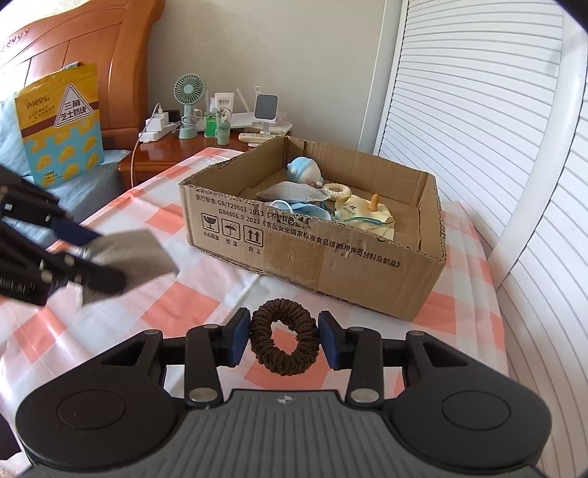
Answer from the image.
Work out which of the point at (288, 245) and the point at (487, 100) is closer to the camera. point at (288, 245)
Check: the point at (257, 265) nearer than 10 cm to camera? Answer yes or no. No.
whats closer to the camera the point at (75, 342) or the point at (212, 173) point at (75, 342)
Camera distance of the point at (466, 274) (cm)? 29.8
